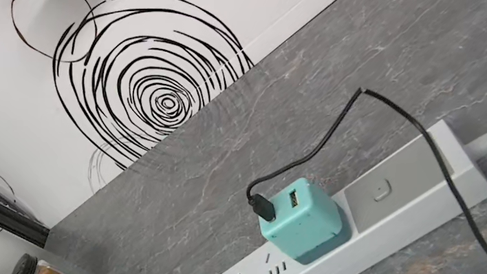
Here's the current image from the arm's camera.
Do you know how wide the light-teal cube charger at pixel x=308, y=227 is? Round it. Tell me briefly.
Somewhere near 2 inches.
